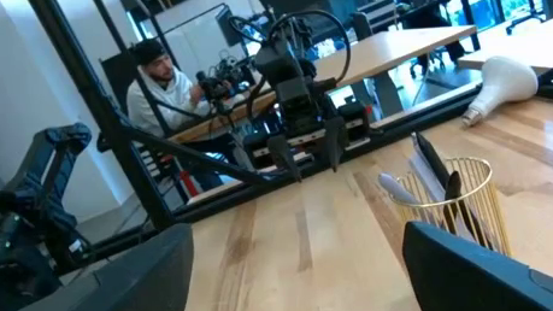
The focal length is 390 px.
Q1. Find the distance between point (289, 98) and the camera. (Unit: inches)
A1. around 22.3in

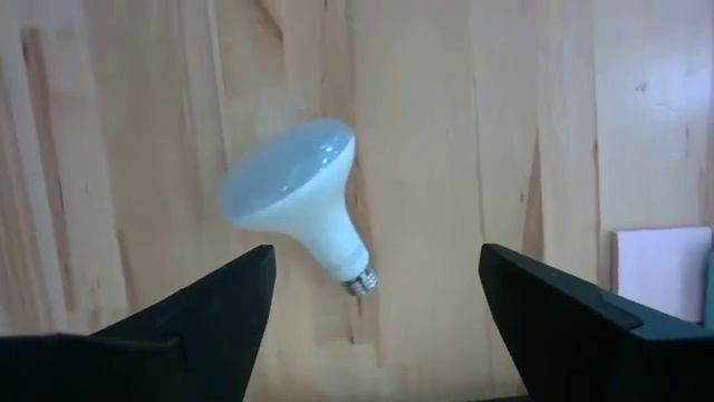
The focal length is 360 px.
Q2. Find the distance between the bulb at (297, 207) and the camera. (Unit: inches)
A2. around 8.1in

